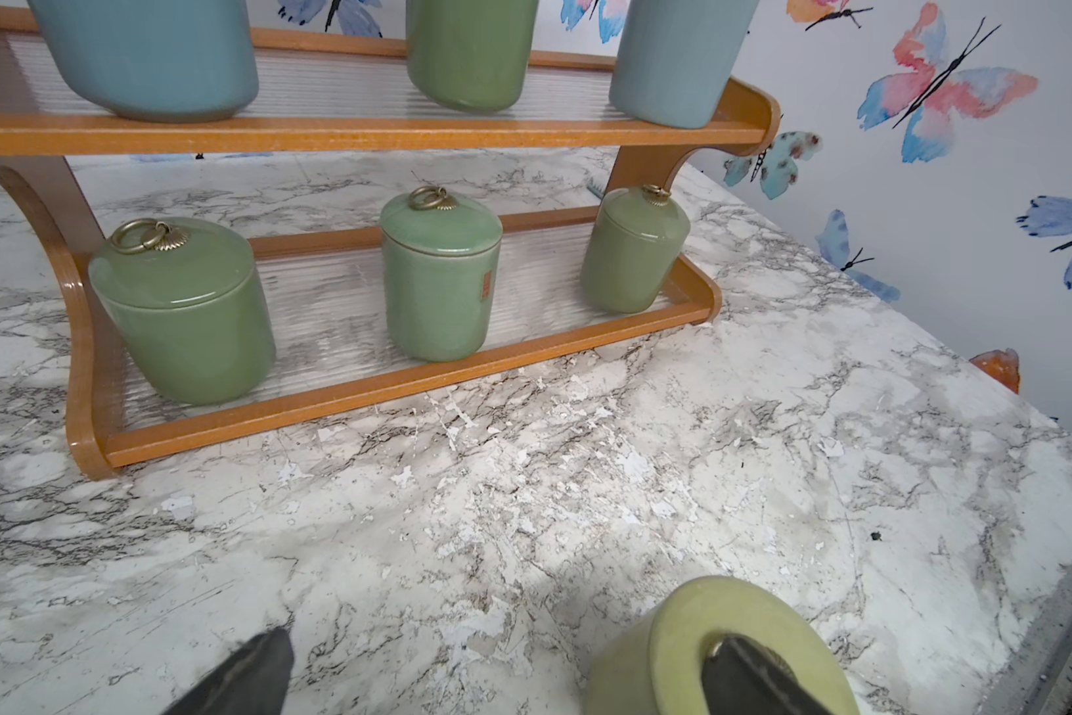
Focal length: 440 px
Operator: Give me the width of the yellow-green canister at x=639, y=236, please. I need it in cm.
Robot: It's about 7 cm across.
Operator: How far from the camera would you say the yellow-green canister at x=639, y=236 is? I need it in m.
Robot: Somewhere near 0.35 m.
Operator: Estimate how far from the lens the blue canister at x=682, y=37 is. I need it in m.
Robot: Depth: 0.28 m.
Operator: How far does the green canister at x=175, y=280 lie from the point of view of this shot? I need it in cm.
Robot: Roughly 22 cm from the viewpoint.
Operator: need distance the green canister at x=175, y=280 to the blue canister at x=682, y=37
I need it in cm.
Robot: Around 33 cm.
